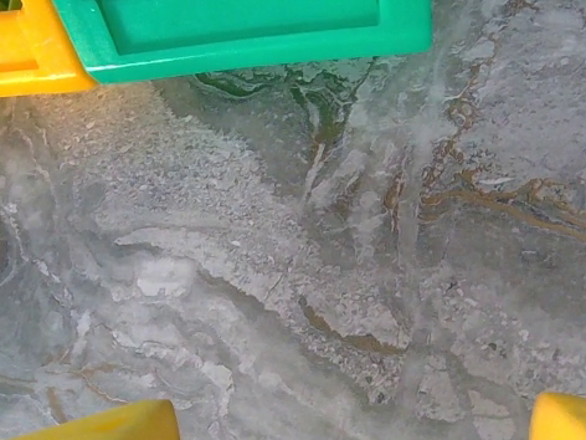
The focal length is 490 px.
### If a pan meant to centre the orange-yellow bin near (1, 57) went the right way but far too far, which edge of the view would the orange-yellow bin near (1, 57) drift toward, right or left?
right

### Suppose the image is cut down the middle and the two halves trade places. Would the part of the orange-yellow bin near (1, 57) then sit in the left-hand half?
no

